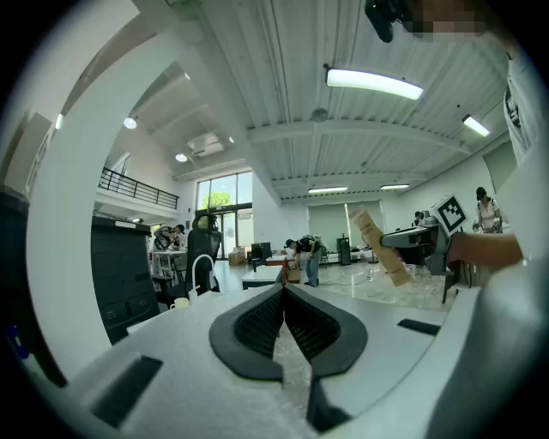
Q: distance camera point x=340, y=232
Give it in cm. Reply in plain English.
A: Its depth is about 493cm.
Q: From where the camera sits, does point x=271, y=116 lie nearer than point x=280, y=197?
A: yes
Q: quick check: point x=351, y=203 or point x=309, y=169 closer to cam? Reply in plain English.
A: Point x=309, y=169, I think.
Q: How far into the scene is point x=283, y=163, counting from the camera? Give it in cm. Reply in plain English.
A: Approximately 282cm.
